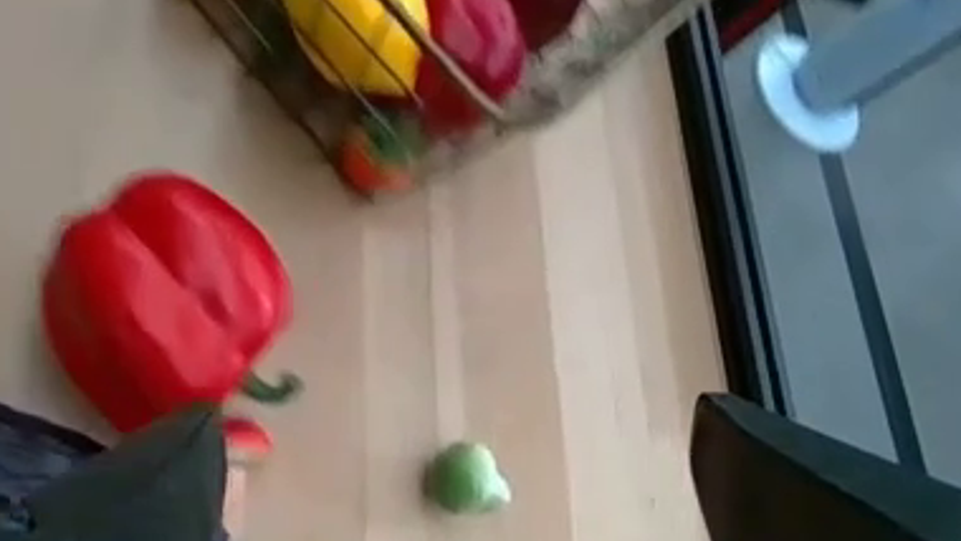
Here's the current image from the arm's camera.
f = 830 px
Q: If the photo were a map with north at the top, would the small green ball @ 461,476 be north of the red pepper @ 165,302?
A: no
Q: Claim one: the small green ball @ 461,476 sits left of the red pepper @ 165,302. Claim two: the small green ball @ 461,476 sits right of the red pepper @ 165,302. Which claim is false, the second claim or the first claim?
A: the first claim
Q: If the red pepper @ 165,302 were shoved sideways into the small green ball @ 461,476, which side of the red pepper @ 165,302 would take the hit, right or left, as the camera sees it?
A: right
